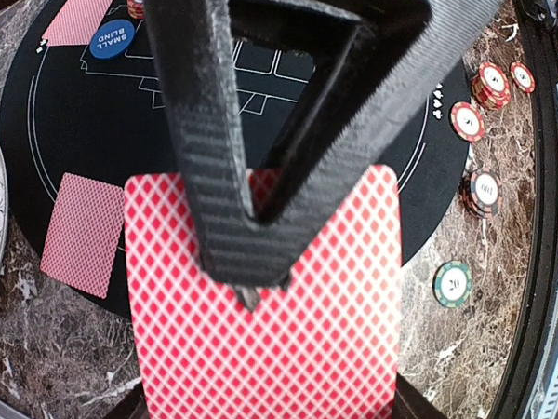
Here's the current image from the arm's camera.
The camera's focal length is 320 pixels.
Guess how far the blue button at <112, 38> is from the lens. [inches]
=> 9.7 inches
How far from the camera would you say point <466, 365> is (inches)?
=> 9.1 inches
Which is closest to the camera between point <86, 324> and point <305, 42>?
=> Point <305, 42>
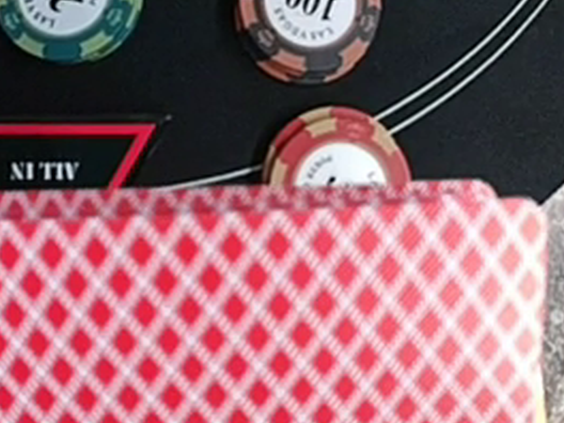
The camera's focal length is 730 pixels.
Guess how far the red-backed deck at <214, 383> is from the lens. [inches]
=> 2.6 inches
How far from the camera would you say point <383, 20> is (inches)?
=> 8.3 inches
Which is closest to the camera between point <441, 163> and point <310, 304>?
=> Point <310, 304>
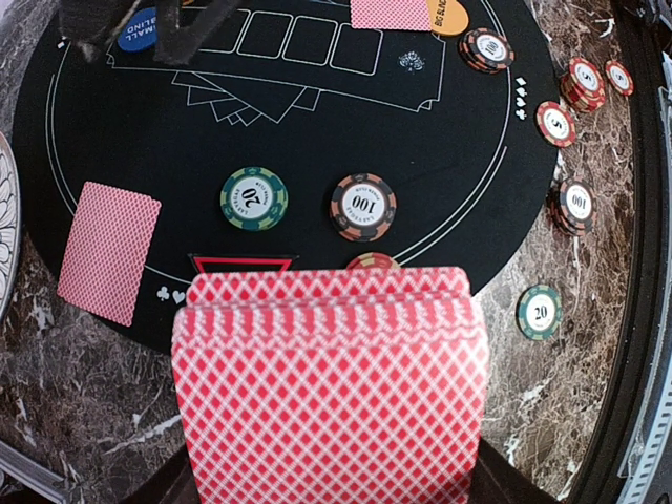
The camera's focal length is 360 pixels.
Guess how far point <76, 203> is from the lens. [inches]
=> 8.8 inches
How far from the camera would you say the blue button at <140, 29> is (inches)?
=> 9.1 inches
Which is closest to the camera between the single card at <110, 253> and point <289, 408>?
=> Point <289, 408>
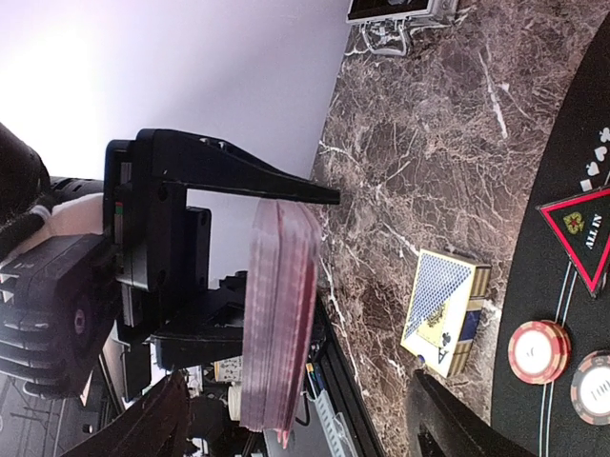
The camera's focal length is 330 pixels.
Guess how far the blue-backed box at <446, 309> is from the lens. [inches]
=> 8.8 inches
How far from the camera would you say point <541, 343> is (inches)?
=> 5.9 inches
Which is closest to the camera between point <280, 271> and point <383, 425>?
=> Point <280, 271>
